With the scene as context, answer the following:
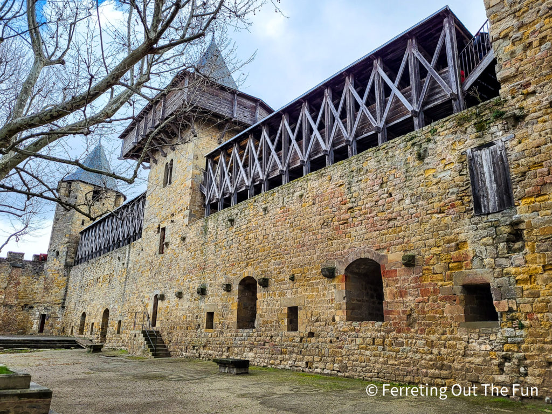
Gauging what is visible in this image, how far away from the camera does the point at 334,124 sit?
9.12m

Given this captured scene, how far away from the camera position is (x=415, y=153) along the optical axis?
7055mm

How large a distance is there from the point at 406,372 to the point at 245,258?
17.7 ft

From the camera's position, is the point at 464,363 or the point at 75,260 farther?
the point at 75,260

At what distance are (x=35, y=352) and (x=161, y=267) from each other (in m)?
5.68

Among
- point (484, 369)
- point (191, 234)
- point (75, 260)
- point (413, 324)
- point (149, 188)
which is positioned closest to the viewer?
point (484, 369)

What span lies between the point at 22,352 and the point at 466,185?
15.8 metres

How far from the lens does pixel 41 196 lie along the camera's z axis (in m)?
5.35

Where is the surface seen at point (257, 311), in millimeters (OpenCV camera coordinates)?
(-468, 2639, 9547)

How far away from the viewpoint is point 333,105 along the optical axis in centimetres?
939

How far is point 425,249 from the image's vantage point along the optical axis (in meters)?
6.48

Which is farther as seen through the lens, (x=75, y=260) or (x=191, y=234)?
(x=75, y=260)

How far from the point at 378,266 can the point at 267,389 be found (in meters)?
3.50

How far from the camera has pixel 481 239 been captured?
580 centimetres

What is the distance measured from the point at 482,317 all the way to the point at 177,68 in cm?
618

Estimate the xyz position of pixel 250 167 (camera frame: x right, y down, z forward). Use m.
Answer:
(-0.78, -1.21, 11.78)

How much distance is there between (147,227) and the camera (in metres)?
16.1

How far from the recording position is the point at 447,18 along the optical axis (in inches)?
288

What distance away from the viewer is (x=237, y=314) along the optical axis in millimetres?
10344

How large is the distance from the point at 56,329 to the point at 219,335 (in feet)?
63.2

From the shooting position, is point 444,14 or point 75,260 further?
point 75,260

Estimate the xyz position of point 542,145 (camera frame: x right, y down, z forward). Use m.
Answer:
(3.85, -0.89, 5.47)

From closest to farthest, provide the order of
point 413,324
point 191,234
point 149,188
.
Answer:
point 413,324 → point 191,234 → point 149,188
